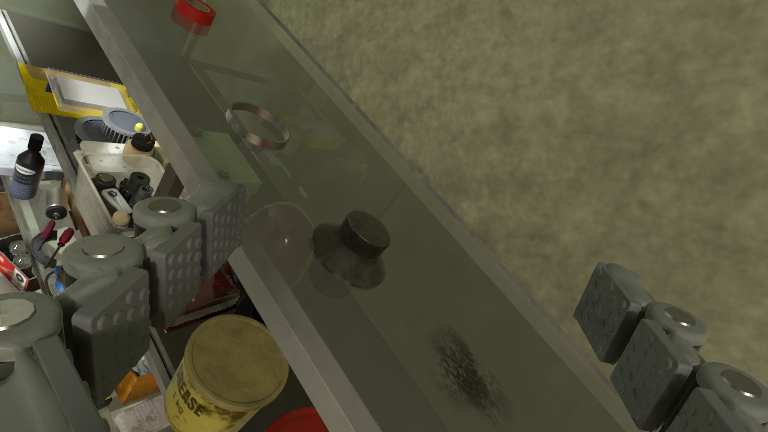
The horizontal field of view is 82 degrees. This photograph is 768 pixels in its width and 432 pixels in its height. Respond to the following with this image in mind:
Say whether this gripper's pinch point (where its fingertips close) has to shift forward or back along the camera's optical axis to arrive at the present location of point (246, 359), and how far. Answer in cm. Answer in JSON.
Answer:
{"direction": "forward", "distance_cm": 37.9}

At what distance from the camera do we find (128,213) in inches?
25.64

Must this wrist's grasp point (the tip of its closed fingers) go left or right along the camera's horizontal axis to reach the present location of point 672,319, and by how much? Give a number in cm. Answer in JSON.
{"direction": "right", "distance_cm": 6.6}

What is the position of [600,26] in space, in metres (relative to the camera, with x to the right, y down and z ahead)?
(0.338, -0.296, 0.692)

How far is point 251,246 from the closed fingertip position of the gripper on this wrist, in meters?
0.301

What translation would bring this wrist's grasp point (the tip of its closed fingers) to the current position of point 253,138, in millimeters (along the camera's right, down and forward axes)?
(-173, -108, 403)

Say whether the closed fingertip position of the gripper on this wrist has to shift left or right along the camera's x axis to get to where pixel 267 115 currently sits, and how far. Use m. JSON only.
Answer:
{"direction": "left", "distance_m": 0.174}

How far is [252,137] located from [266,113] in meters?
0.083

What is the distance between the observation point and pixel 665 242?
0.652 metres

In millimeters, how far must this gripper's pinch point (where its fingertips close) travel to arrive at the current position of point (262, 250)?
301

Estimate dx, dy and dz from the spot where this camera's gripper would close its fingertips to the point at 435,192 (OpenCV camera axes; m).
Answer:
(0.083, -0.054, 0.652)

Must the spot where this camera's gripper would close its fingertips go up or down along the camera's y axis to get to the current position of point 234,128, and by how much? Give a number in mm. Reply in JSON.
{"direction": "up", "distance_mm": 121}

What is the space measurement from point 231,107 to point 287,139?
0.080 meters

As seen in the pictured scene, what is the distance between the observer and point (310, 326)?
38.6 cm

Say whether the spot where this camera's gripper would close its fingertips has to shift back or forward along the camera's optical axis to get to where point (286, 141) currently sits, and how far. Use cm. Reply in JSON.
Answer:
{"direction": "forward", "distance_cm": 43.7}

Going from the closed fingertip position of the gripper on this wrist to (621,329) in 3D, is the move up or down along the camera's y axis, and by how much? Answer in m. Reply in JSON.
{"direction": "down", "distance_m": 0.021}

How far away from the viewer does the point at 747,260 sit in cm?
59.8

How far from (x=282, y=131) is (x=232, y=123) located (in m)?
0.083

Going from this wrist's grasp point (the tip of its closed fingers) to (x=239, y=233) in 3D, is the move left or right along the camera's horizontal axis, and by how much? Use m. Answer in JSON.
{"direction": "left", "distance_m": 0.058}

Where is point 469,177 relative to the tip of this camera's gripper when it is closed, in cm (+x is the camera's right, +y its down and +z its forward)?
(15.0, -8.4, 68.5)
